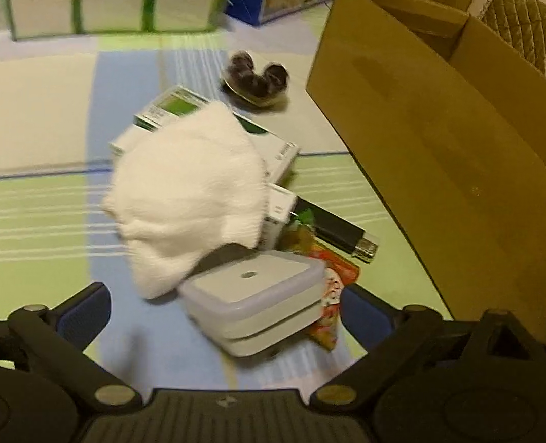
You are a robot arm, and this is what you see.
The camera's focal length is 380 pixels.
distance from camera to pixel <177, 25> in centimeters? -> 39.5
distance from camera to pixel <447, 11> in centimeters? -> 35.8
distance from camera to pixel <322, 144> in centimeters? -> 34.5
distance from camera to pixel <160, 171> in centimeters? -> 19.5
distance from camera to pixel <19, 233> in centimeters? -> 21.0
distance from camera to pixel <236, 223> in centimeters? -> 20.5
